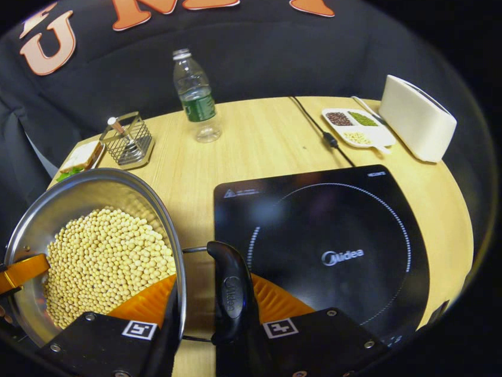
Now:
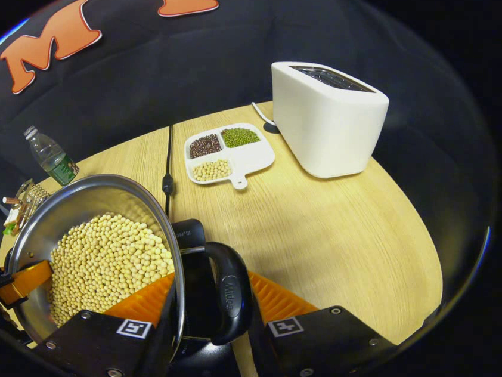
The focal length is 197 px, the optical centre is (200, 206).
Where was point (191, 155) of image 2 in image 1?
[332, 123]
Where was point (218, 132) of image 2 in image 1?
[345, 112]
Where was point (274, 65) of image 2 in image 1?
[390, 77]
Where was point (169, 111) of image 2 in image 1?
[284, 85]
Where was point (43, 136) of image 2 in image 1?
[194, 62]
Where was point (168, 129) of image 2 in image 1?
[289, 99]
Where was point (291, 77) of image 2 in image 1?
[408, 89]
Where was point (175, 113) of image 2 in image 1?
[289, 87]
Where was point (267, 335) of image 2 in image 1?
on the gripper
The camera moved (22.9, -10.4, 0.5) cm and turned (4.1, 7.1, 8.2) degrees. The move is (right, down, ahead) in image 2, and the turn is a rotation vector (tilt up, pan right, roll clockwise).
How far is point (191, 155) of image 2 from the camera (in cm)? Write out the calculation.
Same point in image 1: (332, 123)
Lens distortion: too large to triangulate
Depth by eye ≈ 35.5 cm
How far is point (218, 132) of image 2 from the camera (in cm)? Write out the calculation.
Same point in image 1: (345, 112)
Lens distortion: too large to triangulate
Depth by eye ≈ 37.8 cm
